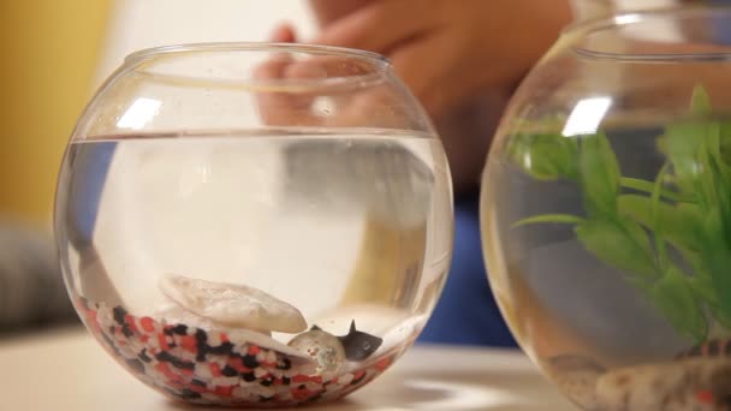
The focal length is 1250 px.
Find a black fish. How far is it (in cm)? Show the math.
Location: (360, 344)
Edges: (338, 338), (379, 346)
Span in pixels = √((379 − 338)² + (346 − 338)²) = 42 px
Physical span ≈ 1.7 cm
Depth = focal length × physical span / span in pixels = 1250 × 1.7 / 42 = 50.6 cm
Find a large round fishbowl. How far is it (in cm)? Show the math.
Location: (254, 220)
Edges: (59, 209), (449, 231)
Span in pixels = √((449 − 59)² + (231 − 209)²) = 391 px
Physical span ≈ 16.3 cm
Depth = focal length × physical span / span in pixels = 1250 × 16.3 / 391 = 52.1 cm
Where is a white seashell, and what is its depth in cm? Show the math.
Location: (233, 304)
Edges: (160, 285), (305, 325)
Span in pixels = √((305 − 160)² + (325 − 285)²) = 150 px
Physical span ≈ 6.0 cm
Depth = focal length × physical span / span in pixels = 1250 × 6.0 / 150 = 50.0 cm
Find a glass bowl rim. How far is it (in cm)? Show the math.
Location: (272, 48)
Edges: (125, 58), (390, 70)
Span in pixels = √((390 − 125)² + (70 − 58)²) = 265 px
Physical span ≈ 11.3 cm
Depth = focal length × physical span / span in pixels = 1250 × 11.3 / 265 = 53.3 cm
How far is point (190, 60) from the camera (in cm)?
52.2
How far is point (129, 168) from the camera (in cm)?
52.4
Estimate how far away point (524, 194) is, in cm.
49.1
